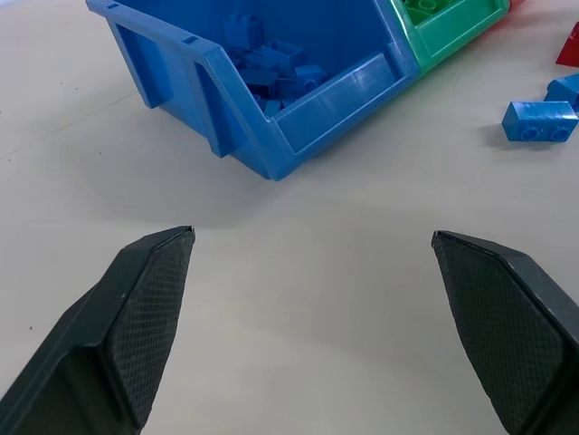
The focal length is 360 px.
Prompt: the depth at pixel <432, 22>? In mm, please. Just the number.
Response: 232

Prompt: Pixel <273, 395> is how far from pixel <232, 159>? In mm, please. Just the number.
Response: 156

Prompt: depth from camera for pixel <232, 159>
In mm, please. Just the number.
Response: 242

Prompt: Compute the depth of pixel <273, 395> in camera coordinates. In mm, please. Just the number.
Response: 133

